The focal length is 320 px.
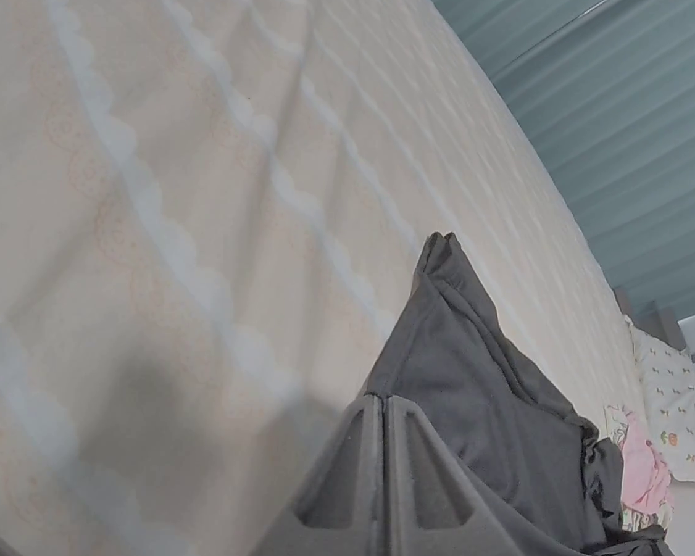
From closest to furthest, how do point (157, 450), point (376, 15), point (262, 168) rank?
point (157, 450) < point (262, 168) < point (376, 15)

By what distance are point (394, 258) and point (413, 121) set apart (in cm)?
19.6

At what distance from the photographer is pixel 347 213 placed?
0.200 m

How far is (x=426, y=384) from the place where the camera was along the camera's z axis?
0.185 metres

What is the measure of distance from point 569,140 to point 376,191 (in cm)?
143.3

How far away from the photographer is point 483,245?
1.064ft

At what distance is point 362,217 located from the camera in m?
0.209

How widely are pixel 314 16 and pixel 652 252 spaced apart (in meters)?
1.819

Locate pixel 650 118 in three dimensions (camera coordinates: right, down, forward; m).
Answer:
(1.278, -0.647, 0.885)

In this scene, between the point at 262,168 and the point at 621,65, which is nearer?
the point at 262,168

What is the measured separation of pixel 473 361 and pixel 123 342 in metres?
0.197

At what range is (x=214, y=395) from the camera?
117mm

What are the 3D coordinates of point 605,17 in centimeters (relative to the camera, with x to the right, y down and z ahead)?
(102.7, -102.9, 77.0)

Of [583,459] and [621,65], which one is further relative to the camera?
[621,65]

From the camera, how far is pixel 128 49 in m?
0.129

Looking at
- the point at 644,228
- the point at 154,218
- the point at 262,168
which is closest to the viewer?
the point at 154,218

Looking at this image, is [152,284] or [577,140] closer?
[152,284]

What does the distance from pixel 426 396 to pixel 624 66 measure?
156.5 cm

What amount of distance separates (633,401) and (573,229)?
1.915ft

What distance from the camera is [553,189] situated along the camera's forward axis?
3.037ft

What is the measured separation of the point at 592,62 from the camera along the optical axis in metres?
0.905

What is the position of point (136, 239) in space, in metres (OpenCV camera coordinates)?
(-0.084, -0.013, 0.115)

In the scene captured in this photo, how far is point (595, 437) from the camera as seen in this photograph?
0.339m
